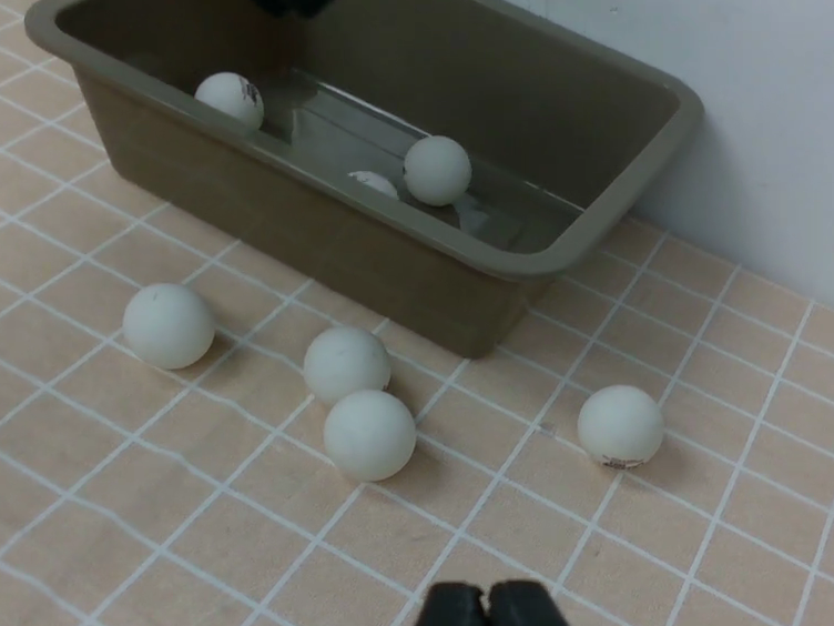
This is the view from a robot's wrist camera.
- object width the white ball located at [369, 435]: 39 mm
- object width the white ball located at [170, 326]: 39 mm
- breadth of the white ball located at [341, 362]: 38 mm
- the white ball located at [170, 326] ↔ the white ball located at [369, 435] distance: 106 mm
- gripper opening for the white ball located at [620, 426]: 39 mm
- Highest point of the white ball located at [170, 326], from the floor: 37 mm
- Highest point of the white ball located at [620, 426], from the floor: 37 mm
